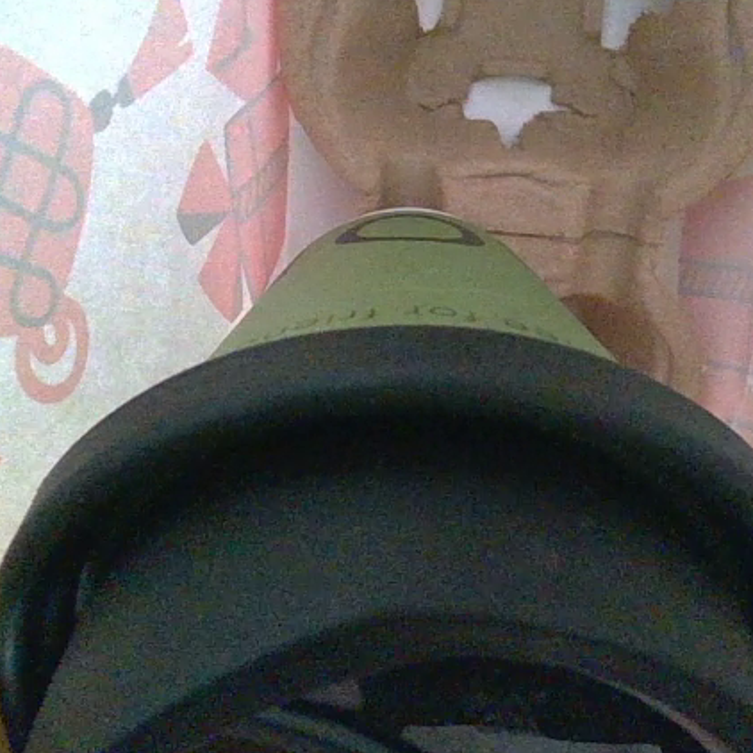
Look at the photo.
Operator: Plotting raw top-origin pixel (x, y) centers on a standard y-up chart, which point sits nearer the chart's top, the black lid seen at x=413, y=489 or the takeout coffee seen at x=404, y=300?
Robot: the black lid
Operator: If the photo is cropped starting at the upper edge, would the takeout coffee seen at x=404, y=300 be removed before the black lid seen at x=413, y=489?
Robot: yes
